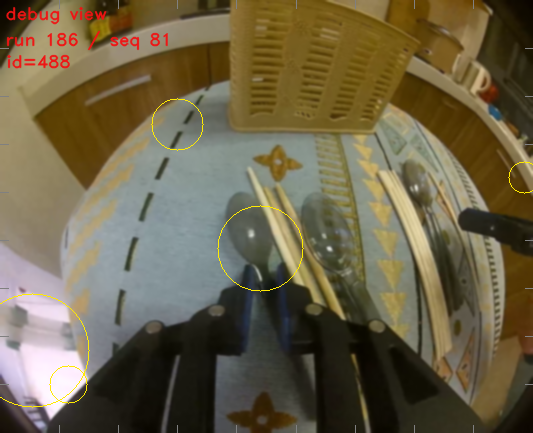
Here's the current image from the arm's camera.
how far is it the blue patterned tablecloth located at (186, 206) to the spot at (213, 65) 11.6 inches
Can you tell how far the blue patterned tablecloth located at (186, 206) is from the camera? I'd say 5.9 inches.
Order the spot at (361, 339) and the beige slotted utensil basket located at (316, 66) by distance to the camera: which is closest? The spot at (361, 339) sits closer.
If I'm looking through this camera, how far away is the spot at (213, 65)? Depth: 10.9 inches.
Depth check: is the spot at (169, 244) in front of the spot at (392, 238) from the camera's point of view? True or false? true
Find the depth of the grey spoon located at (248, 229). The grey spoon located at (248, 229) sits about 5.2 inches away.
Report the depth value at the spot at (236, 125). I'd estimate 7.6 inches.
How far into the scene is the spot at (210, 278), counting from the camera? 5.0 inches.
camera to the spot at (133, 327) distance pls About 4.1 inches.
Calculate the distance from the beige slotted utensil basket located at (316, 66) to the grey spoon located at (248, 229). The distance is about 5.9 inches.
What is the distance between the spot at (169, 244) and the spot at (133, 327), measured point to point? Around 2.7 inches.
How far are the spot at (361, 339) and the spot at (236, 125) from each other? My estimate is 8.1 inches.
